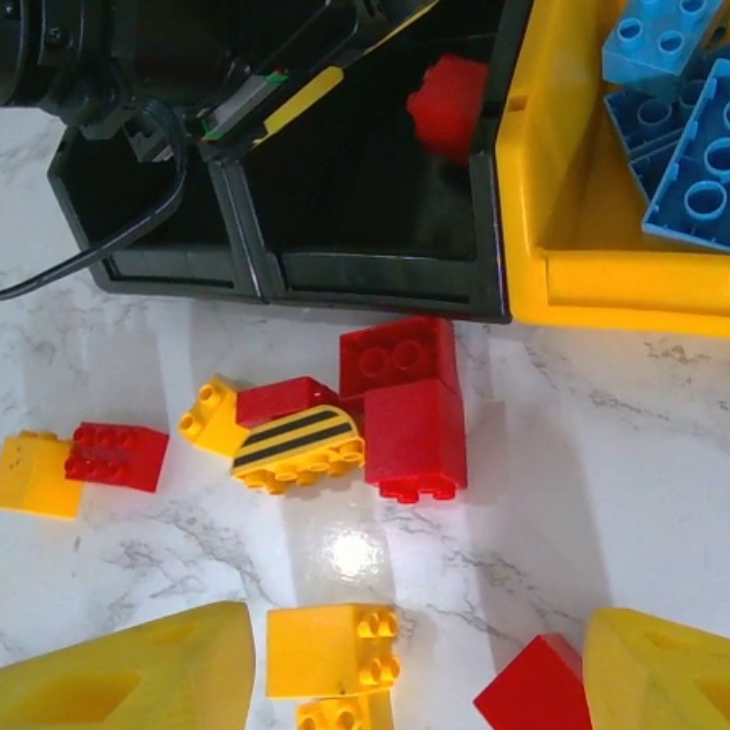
Which of the red block @ [112, 454] or the red lego @ [266, 403] would a right-to-left scan of the image pass over first? -> the red lego
Scanning the camera image from right to left, does the red lego @ [266, 403] show up earlier than the gripper? -> no
A speaker who always confuses left and right asks for 'the right one' of the red block @ [112, 454] and the yellow brick @ [331, 651] in this picture. Which do they actually want, the yellow brick @ [331, 651] or the red block @ [112, 454]? -> the red block
